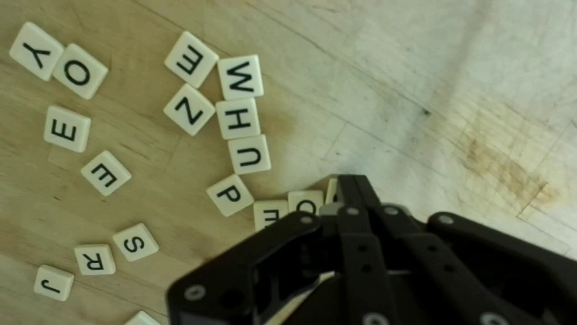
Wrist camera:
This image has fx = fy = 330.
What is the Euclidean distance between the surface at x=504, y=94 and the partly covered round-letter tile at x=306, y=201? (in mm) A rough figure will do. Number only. 110
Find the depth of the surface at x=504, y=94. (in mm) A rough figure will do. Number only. 159
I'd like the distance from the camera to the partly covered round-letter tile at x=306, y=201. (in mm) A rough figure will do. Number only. 179
